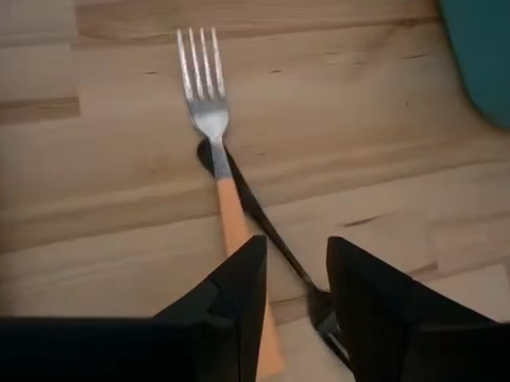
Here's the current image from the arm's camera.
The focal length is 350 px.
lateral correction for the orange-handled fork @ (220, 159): left
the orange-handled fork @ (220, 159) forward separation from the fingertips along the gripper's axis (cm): 10.6
